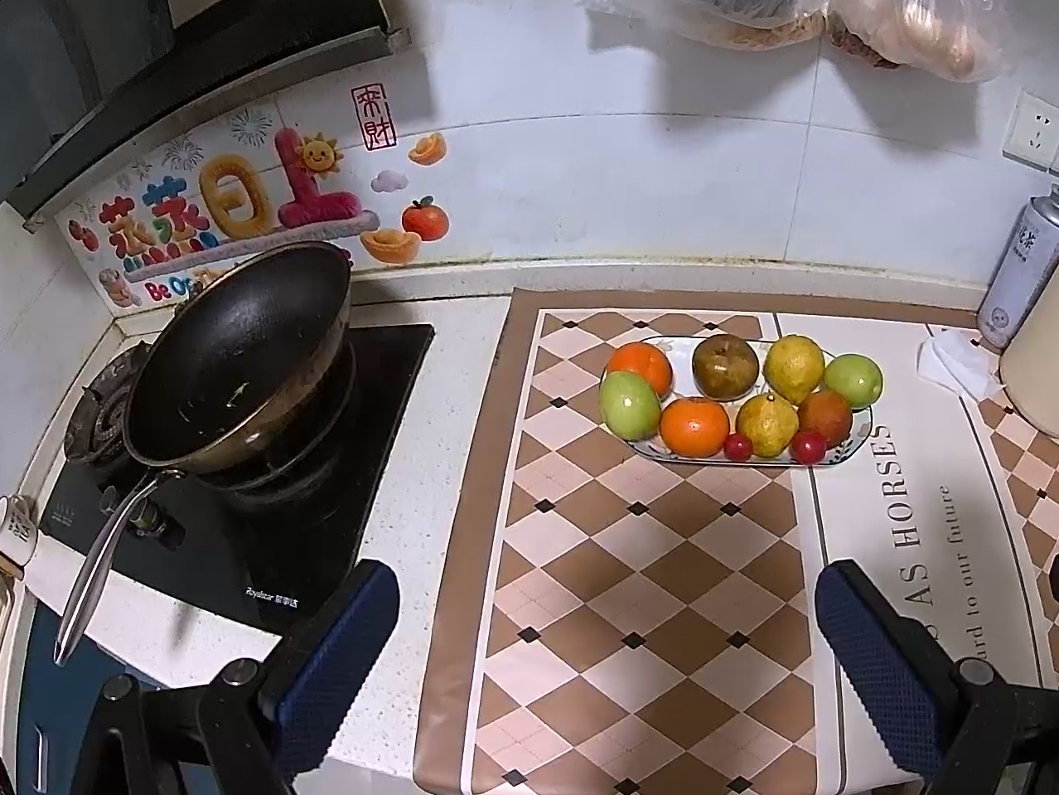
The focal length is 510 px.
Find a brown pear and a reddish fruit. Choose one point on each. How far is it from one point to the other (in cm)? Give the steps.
Brown pear: at (725, 366), depth ≈ 46.9 cm
Reddish fruit: at (824, 416), depth ≈ 43.3 cm
Gap across the image ≈ 9.7 cm
Depth gap = 46.9 - 43.3 = 3.6 cm
Straight-line distance = √(gap across the image² + depth gap²) = √(9.7² + 3.6²) = 10.3 cm
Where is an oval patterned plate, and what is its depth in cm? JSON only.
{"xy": [857, 442], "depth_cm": 44.8}
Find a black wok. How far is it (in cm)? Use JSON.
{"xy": [239, 356], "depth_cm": 50.4}
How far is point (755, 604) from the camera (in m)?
0.386
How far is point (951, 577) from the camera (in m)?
0.378
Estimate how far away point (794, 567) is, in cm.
40.4
